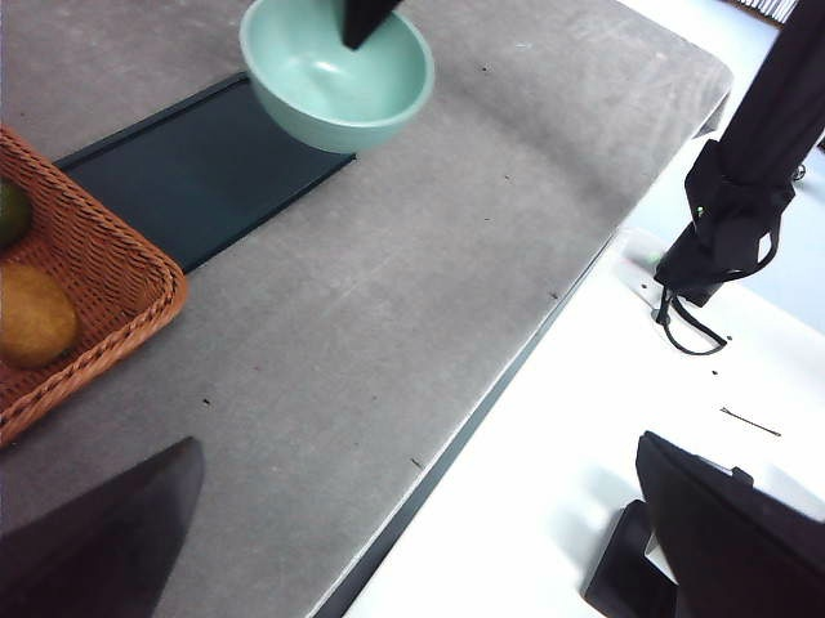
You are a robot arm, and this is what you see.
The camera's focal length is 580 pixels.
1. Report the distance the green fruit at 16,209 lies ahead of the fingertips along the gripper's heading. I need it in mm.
321 mm
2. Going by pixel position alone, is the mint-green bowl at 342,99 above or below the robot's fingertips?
above
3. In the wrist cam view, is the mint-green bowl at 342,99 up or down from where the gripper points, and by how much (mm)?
up by 64 mm
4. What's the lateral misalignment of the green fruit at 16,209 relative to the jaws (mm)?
left by 297 mm
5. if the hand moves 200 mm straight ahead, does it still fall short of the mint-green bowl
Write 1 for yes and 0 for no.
1
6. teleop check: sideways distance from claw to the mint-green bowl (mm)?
left by 68 mm
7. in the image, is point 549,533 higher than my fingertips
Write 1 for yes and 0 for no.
0
